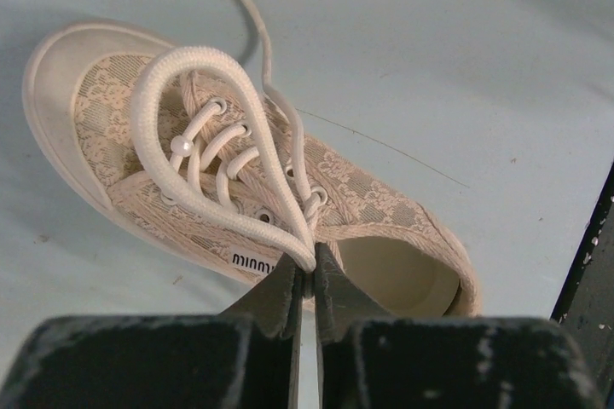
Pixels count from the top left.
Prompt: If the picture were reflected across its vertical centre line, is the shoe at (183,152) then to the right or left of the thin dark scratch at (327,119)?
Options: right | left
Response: right

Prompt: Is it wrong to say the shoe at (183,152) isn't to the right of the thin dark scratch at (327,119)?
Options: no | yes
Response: no

